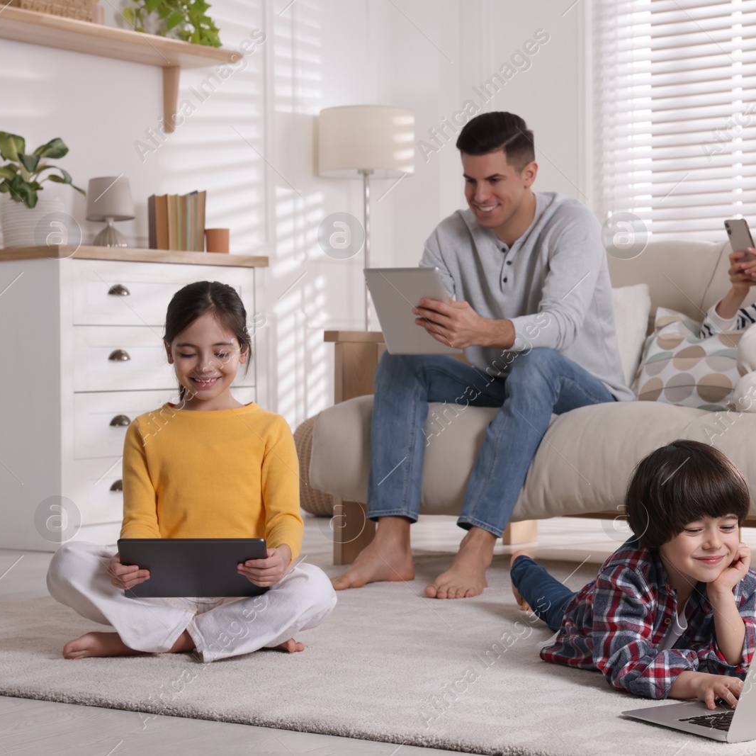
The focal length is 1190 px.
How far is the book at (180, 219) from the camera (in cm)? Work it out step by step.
Opposite edges: (181, 194), (181, 250)
Actual span ≈ 17.1 cm
Apparent span = 250 − 194 = 56 px
Distance from the camera = focal length × actual span ÷ apparent span = 1190 × 17.1 ÷ 56 = 363.4 cm
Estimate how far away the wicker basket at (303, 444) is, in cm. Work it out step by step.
Opposite edges: (305, 419), (323, 517)
Actual span ≈ 29.8 cm
Apparent span = √((323 − 305)² + (517 − 419)²) = 100 px
Distance from the camera = focal length × actual span ÷ apparent span = 1190 × 29.8 ÷ 100 = 354.6 cm
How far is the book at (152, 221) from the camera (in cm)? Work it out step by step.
Opposite edges: (152, 194), (153, 249)
Actual span ≈ 16.9 cm
Apparent span = √((153 − 152)² + (249 − 194)²) = 55 px
Distance from the camera = focal length × actual span ÷ apparent span = 1190 × 16.9 ÷ 55 = 365.7 cm
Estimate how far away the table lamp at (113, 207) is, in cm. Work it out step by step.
Opposite edges: (110, 176), (110, 247)
Actual span ≈ 20.9 cm
Apparent span = 247 − 176 = 71 px
Distance from the camera = focal length × actual span ÷ apparent span = 1190 × 20.9 ÷ 71 = 350.3 cm
